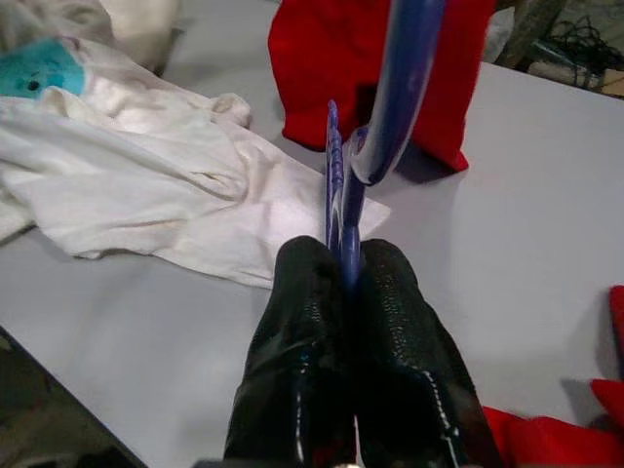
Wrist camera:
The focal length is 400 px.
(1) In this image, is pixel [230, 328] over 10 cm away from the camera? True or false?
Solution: True
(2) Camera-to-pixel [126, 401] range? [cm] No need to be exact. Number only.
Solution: 18
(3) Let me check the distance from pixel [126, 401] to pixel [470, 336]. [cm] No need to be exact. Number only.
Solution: 18
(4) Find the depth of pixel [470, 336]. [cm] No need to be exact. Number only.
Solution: 23
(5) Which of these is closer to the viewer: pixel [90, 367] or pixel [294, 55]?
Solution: pixel [90, 367]
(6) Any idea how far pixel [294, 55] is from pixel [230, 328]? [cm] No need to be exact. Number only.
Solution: 23
